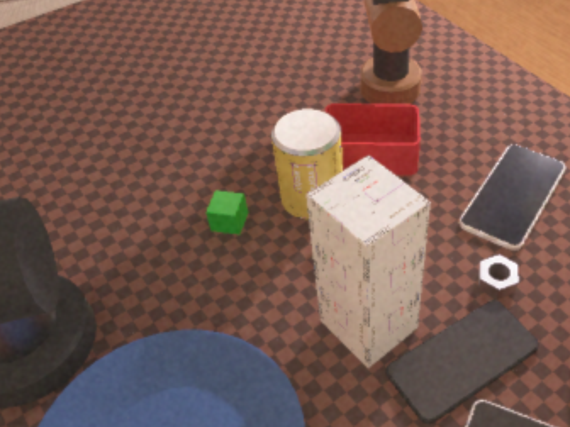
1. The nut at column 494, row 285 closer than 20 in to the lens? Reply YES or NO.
NO
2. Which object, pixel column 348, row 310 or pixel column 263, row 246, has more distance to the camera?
pixel column 263, row 246
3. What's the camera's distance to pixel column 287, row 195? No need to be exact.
29 in
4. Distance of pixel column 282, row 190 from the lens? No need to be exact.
29 in
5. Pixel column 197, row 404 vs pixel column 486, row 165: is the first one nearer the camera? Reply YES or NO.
YES
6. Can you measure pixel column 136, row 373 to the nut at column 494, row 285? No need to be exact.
14 in
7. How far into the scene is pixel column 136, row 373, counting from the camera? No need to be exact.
25 in
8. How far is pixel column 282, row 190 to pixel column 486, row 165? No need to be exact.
10 in
